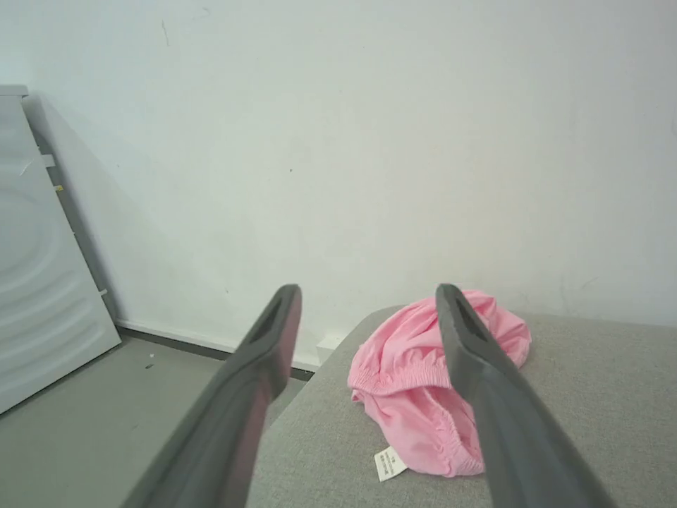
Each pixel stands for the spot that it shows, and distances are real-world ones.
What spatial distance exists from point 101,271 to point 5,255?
0.314 meters

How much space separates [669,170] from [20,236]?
171.2 centimetres

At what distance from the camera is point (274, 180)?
78.7cm

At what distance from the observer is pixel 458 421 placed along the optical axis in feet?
0.946

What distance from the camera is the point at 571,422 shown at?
272mm

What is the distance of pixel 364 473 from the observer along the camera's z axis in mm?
295

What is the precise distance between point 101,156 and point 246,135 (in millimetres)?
626

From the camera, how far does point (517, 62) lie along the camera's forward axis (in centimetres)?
45.2

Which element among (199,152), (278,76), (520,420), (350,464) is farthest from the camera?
(199,152)

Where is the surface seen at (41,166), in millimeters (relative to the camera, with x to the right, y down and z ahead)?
(-1000, -298, 1234)

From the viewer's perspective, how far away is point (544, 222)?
0.522 metres

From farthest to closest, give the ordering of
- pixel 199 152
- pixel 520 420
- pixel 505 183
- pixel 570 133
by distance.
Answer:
pixel 199 152, pixel 505 183, pixel 570 133, pixel 520 420

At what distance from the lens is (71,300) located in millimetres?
1356

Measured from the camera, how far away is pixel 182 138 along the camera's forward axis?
88.7 cm

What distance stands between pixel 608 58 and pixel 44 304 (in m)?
1.708

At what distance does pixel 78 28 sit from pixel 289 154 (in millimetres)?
717

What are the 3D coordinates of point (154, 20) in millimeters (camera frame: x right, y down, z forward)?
(-409, -519, 778)

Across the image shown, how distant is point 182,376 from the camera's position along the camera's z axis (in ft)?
4.020

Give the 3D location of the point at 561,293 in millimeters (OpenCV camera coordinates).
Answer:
(386, 71, 554)

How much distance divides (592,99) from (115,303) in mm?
1742

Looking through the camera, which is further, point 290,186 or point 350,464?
point 290,186

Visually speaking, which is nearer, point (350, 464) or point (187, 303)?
point (350, 464)

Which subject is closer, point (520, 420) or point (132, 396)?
point (520, 420)
